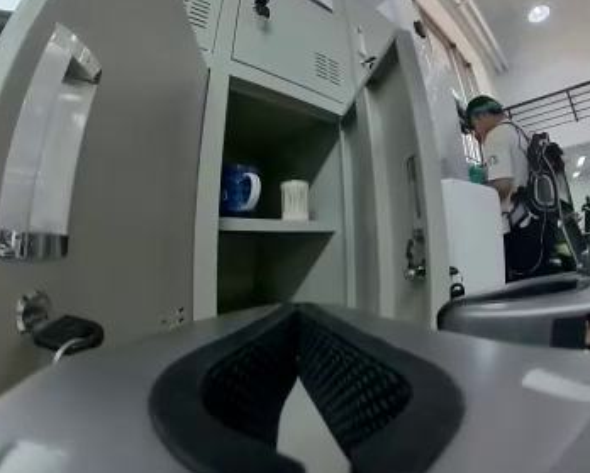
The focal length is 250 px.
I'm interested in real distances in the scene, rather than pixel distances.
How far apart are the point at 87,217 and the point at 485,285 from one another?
3.448ft

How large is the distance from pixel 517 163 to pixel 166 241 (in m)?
1.428

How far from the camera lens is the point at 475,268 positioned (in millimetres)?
739

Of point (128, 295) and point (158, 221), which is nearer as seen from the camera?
point (128, 295)

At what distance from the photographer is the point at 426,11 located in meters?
3.004

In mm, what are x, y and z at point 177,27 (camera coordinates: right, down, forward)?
(-120, -198, 185)

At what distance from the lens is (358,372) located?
77 mm

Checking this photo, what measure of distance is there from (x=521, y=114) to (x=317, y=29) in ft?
21.493

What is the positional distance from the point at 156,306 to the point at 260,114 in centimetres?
36.6

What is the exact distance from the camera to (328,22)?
45.3cm

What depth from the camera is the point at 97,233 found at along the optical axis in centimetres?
13.3

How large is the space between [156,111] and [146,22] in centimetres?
7.3

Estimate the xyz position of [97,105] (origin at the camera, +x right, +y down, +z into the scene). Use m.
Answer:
(-0.114, -0.068, 0.112)

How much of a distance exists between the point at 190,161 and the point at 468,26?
606.5cm

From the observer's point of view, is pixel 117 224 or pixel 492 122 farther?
pixel 492 122

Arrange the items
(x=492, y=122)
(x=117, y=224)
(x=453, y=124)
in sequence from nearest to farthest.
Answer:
(x=117, y=224) < (x=453, y=124) < (x=492, y=122)

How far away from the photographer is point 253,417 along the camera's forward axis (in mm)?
85

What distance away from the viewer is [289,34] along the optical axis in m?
0.388

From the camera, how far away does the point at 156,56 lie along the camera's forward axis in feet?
0.539

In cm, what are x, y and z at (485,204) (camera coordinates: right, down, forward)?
(70.9, -9.3, 81.5)

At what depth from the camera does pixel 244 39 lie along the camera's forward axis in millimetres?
336

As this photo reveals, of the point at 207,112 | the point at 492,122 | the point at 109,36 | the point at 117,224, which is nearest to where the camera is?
the point at 109,36
